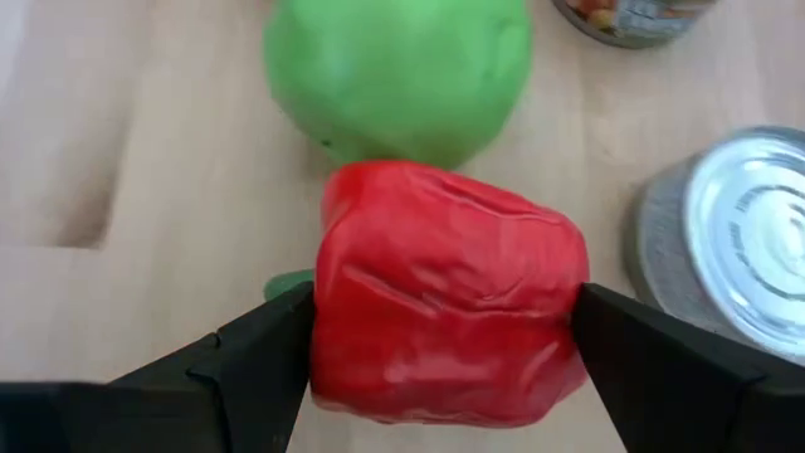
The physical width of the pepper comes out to 6.2 cm.
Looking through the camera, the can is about 13.4 cm away.
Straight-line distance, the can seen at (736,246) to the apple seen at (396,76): 12.4 cm.
